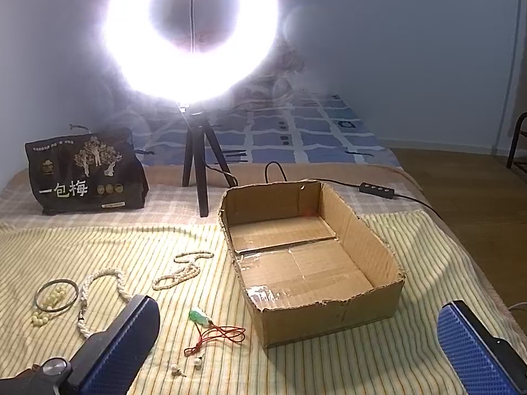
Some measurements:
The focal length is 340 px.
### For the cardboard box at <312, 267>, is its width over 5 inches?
Yes

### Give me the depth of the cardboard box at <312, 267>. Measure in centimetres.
The depth is 44.4 centimetres.

